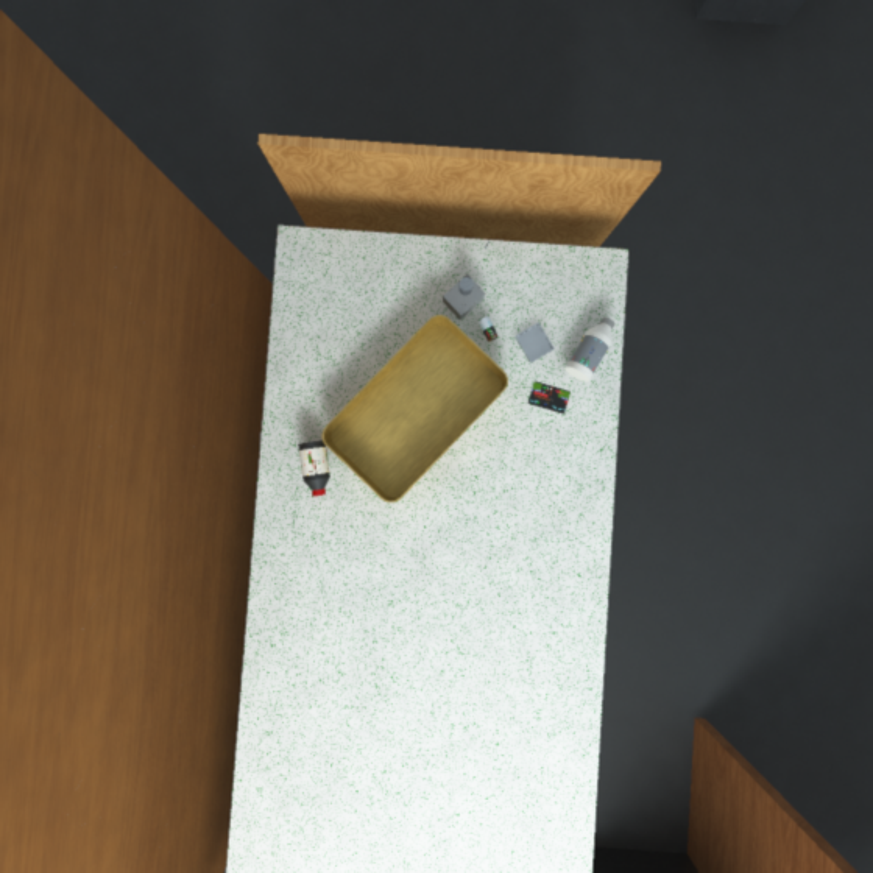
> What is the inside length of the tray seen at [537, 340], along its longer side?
About 64 mm.
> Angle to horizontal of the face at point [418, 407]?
About 0°.
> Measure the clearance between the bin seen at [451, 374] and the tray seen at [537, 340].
About 73 mm.
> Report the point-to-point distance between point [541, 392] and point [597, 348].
About 148 mm.
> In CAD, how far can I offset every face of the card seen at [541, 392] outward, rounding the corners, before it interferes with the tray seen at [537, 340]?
About 40 mm.
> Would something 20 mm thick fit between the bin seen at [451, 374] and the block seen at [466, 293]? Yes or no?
Yes.
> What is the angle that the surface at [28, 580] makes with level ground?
About 90°.
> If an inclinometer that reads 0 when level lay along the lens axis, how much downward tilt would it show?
About 88°.
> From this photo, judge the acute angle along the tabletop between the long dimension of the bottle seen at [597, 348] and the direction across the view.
About 59°.
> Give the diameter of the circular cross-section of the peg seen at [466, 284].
About 29 mm.
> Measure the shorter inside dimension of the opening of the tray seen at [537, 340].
About 55 mm.
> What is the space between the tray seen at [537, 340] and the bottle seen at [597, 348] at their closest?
About 40 mm.
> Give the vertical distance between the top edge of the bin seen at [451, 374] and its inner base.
About 70 mm.
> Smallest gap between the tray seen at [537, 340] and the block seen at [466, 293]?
About 109 mm.
